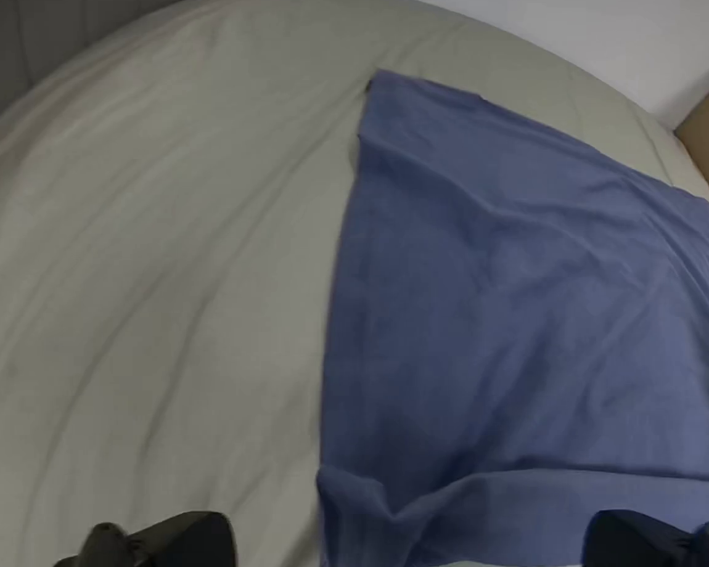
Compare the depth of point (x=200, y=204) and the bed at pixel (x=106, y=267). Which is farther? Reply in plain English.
Point (x=200, y=204) sits farther back.
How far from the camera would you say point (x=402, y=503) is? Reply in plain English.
5.4 inches.
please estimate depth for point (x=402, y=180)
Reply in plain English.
Point (x=402, y=180) sits about 10.0 inches away.
